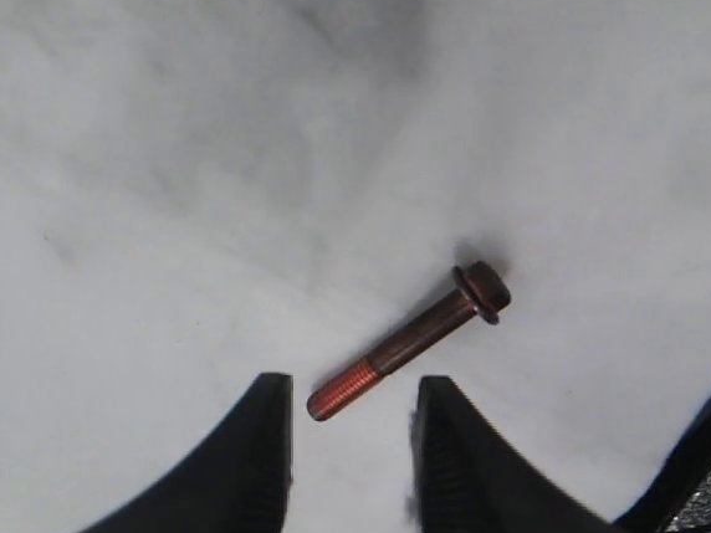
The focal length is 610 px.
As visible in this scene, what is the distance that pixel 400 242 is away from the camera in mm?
181

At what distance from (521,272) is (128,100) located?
0.12 m

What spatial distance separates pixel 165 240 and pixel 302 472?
92 millimetres

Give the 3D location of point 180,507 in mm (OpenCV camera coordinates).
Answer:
(-20, 28, 72)

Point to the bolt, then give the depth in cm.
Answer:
(413, 341), 18.3 cm

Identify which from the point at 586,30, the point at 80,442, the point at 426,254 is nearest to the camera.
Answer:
the point at 586,30

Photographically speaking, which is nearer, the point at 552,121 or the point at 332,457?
the point at 552,121

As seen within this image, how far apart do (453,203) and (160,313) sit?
95 millimetres

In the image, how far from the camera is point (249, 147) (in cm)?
17.1

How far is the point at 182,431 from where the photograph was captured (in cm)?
20.5

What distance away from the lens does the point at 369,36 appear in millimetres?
161

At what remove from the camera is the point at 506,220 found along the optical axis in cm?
17.9

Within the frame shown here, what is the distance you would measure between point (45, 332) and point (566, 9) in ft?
0.58

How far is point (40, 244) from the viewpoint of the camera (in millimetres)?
181

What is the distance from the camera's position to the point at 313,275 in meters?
0.18

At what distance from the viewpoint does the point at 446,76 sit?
16.5cm

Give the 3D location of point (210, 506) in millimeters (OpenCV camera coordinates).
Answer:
(-17, 28, 72)

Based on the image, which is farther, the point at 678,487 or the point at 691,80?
the point at 678,487
